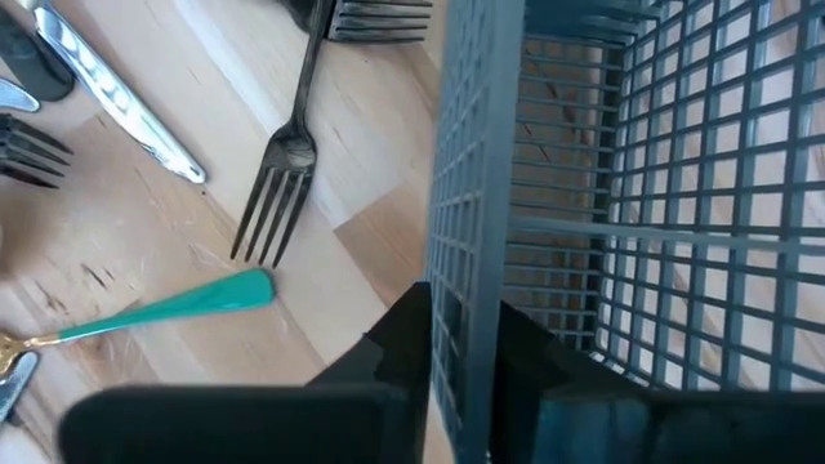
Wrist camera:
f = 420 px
What direction, left or right, puts the gripper in line with the dark fork @ (x=277, y=193)? Reply in plain English.
Aligning the TCP with the dark fork @ (x=277, y=193) requires a shift to the left.
How far past the fingertips, in the pointing direction, is the dark fork @ (x=277, y=193)? Use centimeters. Round it. Reply in plain English.
Ignoring sideways offset, the dark fork @ (x=277, y=193) is ahead of the fingertips along the gripper's pointing direction by 10 cm.
